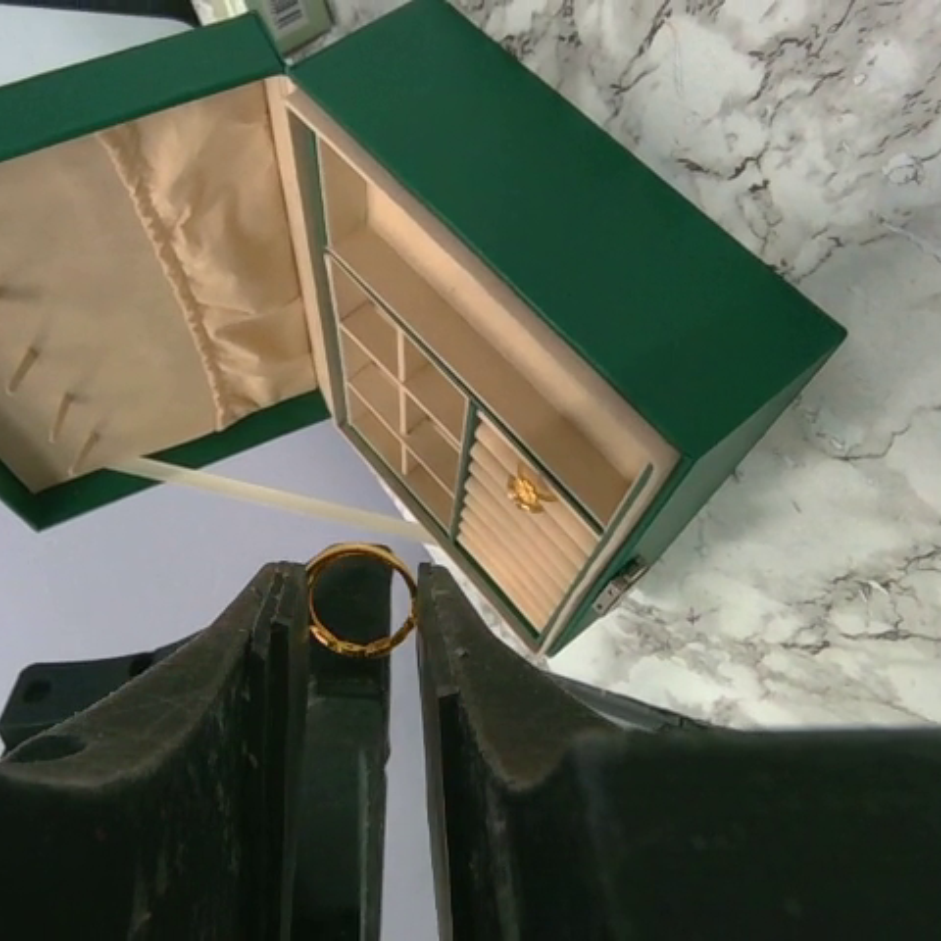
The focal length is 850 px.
### Which side edge, right or left, would the lid at pixel 22,244 leave the frame through if it took the shortest horizontal path out?
left

### Which gripper side, right or left, should face away from the lid at pixel 22,244 for a sideways push, as the camera sees it?
right

### The box at pixel 183,249 lands on which side, right or left, if the image is flipped top-to-bottom?
left

